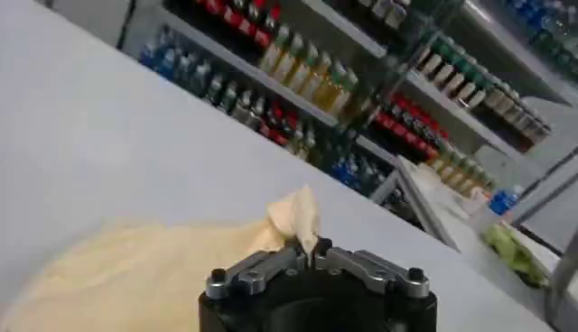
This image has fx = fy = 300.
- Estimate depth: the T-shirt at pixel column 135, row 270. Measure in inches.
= 9.8
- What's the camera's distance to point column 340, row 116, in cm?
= 136.9
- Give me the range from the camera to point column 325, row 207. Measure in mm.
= 534
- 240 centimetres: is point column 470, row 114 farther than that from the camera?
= no
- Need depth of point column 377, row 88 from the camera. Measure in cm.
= 122.1
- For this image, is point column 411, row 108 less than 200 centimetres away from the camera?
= yes
